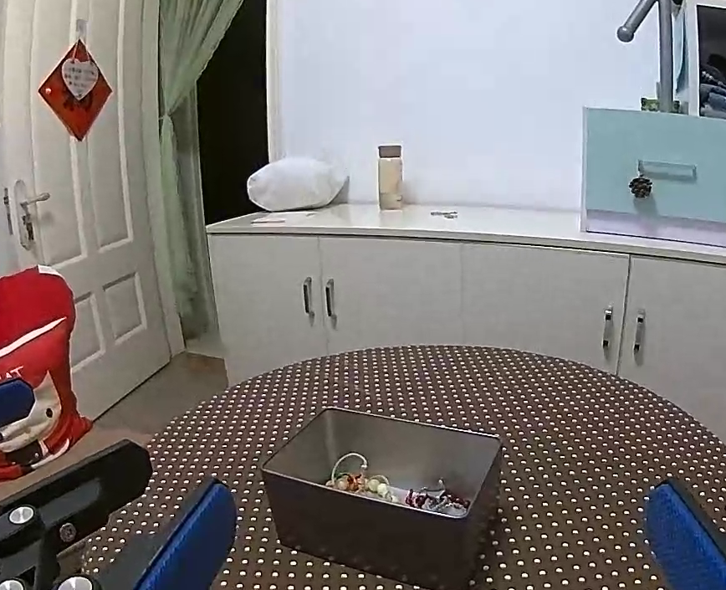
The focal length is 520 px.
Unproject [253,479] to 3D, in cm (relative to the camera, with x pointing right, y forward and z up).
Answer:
(-9.7, 41.2, -15.3)

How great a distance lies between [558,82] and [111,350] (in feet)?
6.55

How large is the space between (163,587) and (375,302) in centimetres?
119.7

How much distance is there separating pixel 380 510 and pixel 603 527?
0.17m

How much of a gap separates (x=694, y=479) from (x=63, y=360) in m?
1.12

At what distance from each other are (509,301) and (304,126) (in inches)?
41.77

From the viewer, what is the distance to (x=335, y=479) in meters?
0.39

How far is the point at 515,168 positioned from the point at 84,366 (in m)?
1.78

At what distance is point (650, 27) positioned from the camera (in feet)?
3.82

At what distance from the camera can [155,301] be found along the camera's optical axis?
7.799 ft

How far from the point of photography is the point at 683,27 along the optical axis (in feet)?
2.88

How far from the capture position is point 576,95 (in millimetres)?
1326

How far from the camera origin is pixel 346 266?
1283 millimetres

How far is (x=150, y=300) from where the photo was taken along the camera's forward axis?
234.3 centimetres

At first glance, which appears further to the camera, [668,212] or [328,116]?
[328,116]

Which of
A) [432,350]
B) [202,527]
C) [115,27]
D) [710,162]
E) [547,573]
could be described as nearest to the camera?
[202,527]

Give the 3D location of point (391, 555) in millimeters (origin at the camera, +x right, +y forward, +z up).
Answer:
(13, 288, -158)

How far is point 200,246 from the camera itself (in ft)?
8.73

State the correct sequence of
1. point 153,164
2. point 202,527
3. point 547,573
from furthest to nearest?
point 153,164 → point 547,573 → point 202,527

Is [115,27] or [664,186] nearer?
[664,186]

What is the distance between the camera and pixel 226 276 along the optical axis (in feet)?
4.84

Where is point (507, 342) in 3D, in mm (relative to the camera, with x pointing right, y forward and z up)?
(325, 1135, -106)

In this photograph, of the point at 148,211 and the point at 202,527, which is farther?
the point at 148,211
